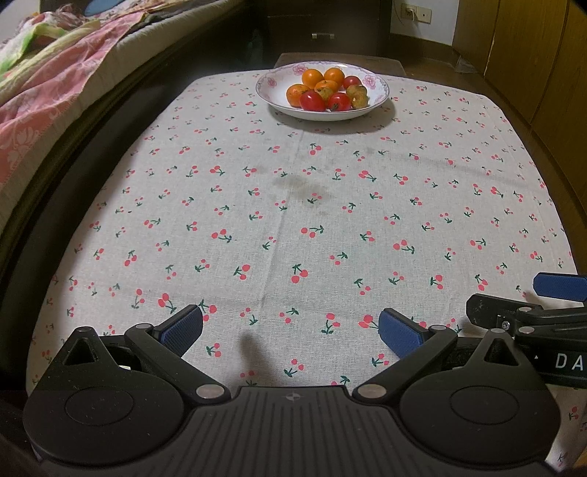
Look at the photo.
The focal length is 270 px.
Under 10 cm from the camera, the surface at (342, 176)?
No.
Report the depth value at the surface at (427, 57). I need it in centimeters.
The surface at (427, 57) has a depth from the camera of 113.2 cm.
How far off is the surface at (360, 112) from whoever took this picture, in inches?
Looking through the camera, the surface at (360, 112) is about 11.5 in away.
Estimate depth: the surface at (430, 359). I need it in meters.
Measured from the camera, the surface at (430, 359) is 0.071 m away.
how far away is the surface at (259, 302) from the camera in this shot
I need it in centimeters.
The surface at (259, 302) sits 20.3 cm from the camera.
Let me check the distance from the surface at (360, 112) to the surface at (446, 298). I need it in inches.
The real-world distance between the surface at (360, 112) and the surface at (446, 298) is approximately 9.0 in.
